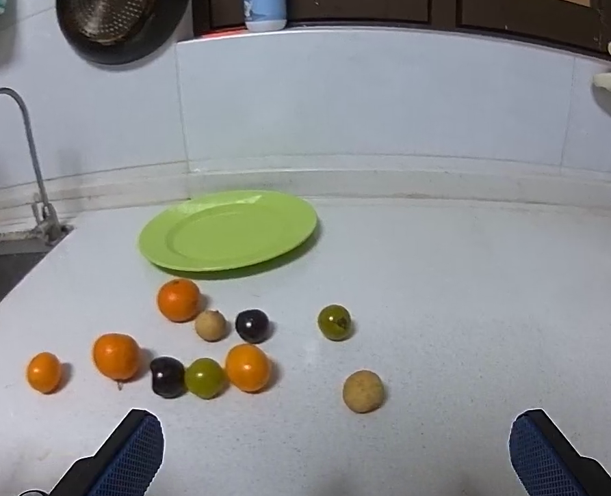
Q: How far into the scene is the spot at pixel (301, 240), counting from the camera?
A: 17.8 in.
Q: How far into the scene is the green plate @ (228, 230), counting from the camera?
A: 20.6 in.
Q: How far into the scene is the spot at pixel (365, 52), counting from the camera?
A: 20.8 in.
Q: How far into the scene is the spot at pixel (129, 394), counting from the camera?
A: 11.3 in.
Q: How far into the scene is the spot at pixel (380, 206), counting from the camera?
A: 22.9 in.
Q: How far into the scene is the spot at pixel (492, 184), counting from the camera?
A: 23.0 in.
